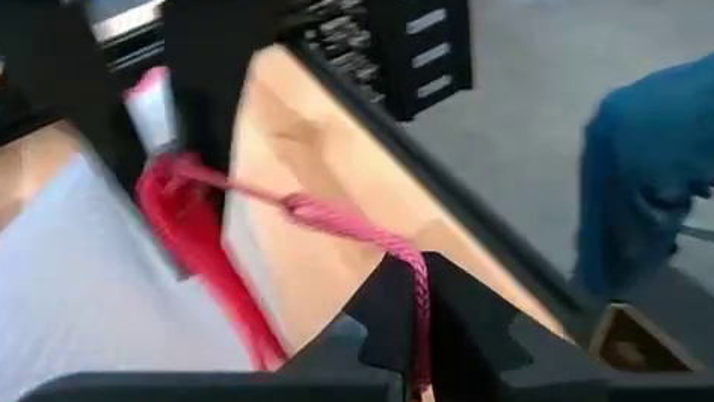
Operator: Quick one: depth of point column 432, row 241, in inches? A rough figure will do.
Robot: ~10 in
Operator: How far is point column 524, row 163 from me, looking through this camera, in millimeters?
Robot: ~1400 mm
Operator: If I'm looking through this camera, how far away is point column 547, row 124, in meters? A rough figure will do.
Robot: ~1.49 m
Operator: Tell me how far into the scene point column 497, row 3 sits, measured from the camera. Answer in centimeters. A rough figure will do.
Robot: ~207 cm
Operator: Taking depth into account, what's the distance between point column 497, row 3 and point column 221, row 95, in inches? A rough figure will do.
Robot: ~87 in
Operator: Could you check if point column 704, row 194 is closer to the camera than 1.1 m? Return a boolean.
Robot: True
